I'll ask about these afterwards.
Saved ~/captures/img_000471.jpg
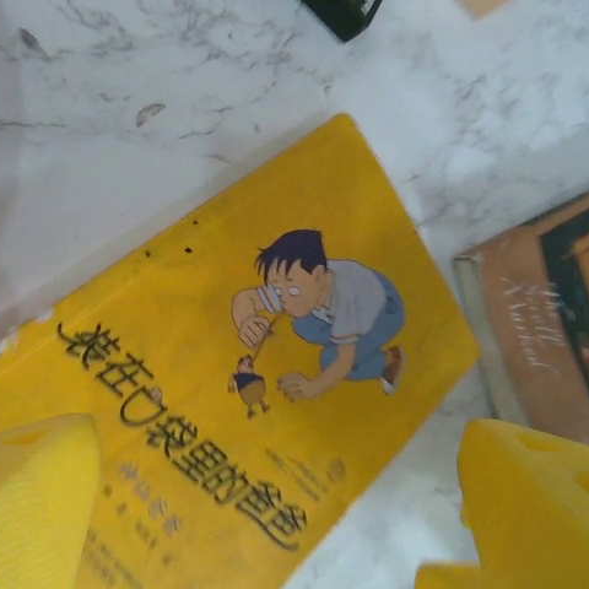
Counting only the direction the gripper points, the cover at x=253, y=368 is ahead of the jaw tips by 8.6 cm.
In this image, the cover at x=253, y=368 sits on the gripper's left.
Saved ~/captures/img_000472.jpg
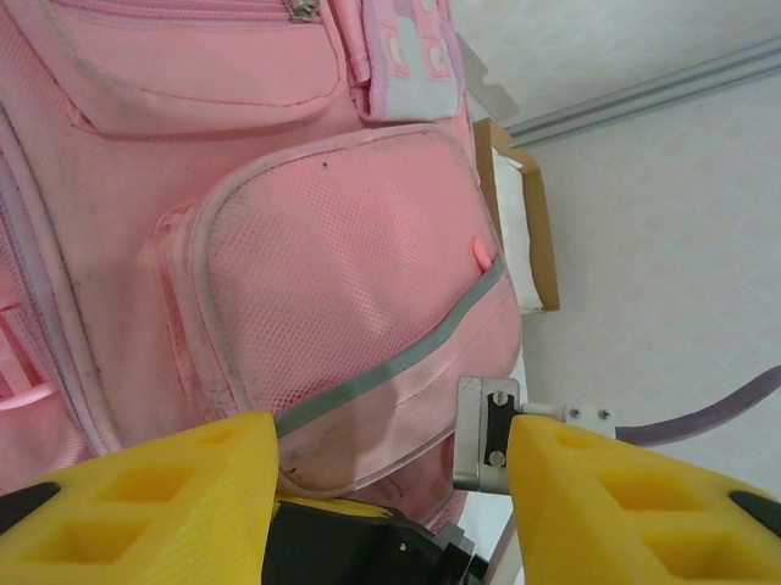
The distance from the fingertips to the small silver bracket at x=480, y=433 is 7.5 cm.
